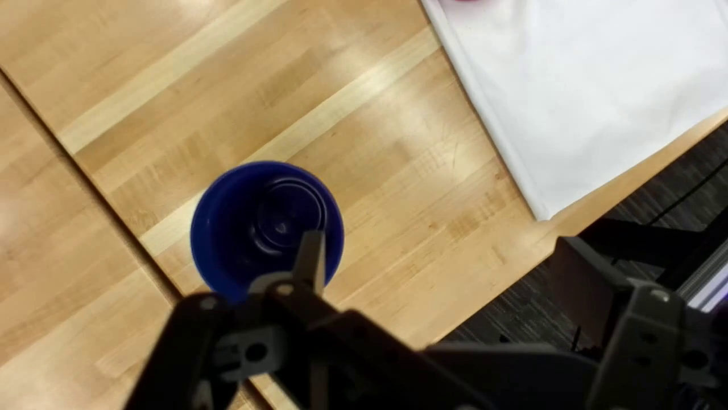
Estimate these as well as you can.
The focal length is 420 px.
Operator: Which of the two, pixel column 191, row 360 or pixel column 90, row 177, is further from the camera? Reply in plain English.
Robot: Pixel column 90, row 177.
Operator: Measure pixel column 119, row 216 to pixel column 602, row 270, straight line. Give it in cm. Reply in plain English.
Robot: roughly 45.1 cm
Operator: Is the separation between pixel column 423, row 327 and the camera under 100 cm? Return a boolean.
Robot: True
